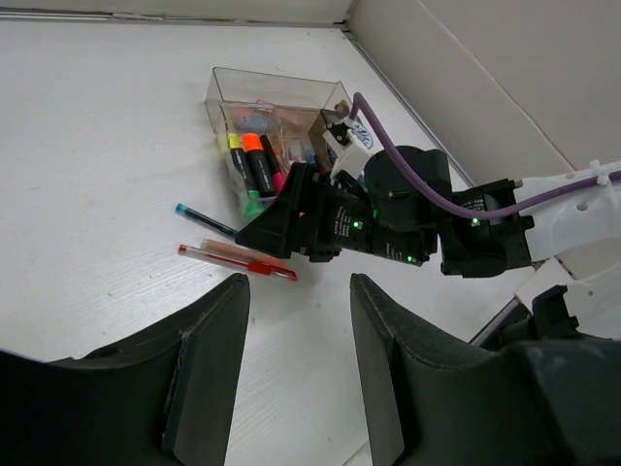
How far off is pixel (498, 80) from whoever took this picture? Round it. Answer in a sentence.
I'd estimate 0.74 meters.
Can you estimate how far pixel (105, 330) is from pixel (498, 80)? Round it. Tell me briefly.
Best guess: 0.79 meters.
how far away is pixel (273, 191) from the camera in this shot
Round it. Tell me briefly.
Looks like 0.50 meters.
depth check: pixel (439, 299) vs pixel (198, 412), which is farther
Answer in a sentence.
The farther one is pixel (439, 299).
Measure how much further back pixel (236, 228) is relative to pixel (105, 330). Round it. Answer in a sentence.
The gap is 0.12 meters.
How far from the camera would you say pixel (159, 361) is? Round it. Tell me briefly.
About 0.07 meters from the camera.
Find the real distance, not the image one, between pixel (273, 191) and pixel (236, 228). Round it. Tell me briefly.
Looks like 0.07 meters.
